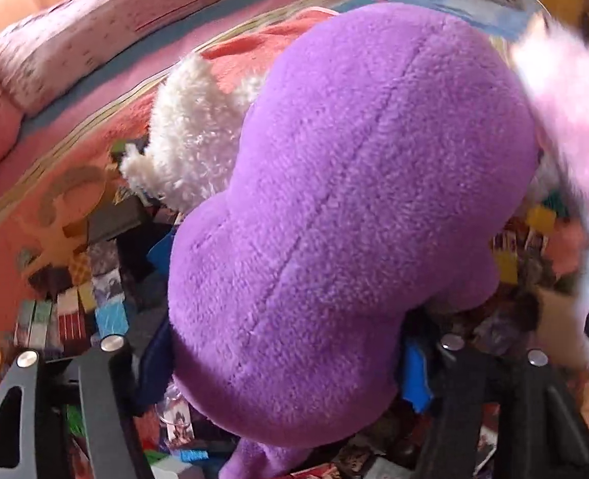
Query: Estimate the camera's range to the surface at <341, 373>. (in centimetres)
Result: about 7.7cm
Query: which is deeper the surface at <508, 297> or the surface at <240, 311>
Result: the surface at <508, 297>
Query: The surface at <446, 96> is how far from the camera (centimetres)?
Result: about 6.1cm
